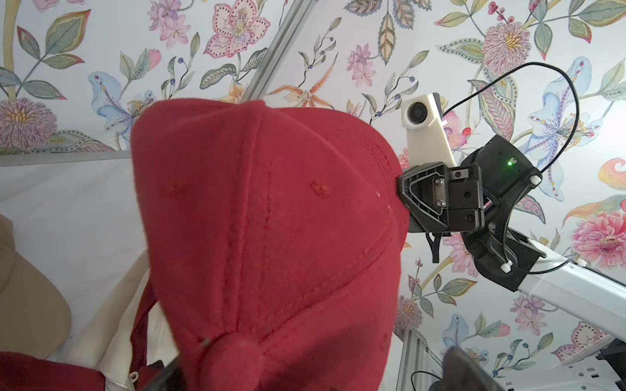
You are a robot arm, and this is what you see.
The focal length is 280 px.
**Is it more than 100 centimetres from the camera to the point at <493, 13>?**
No

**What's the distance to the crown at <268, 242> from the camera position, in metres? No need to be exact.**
0.08

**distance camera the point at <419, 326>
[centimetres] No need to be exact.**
77

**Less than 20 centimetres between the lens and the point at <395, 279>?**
Yes

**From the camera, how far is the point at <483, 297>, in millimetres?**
697

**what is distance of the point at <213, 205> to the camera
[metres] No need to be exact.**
0.08

